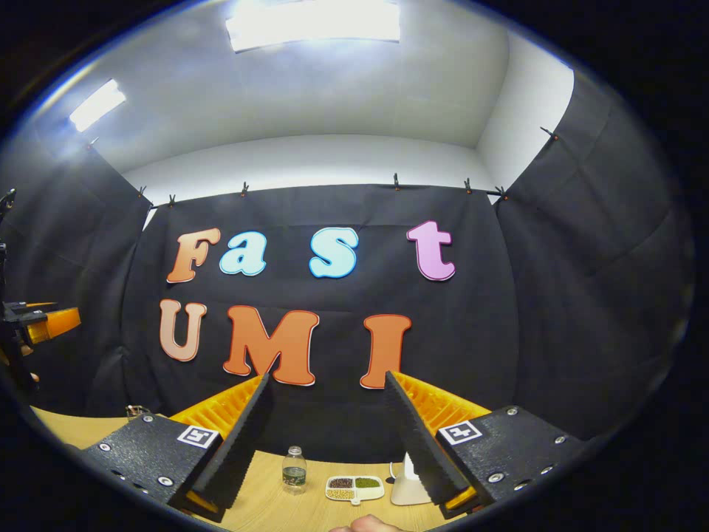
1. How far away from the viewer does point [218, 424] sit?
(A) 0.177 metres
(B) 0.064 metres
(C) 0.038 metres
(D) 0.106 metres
B
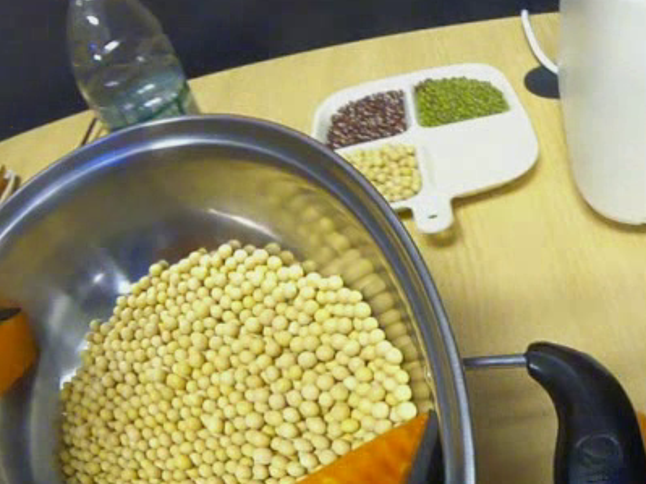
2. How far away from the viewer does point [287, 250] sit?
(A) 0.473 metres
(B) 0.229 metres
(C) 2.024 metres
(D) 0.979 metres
B
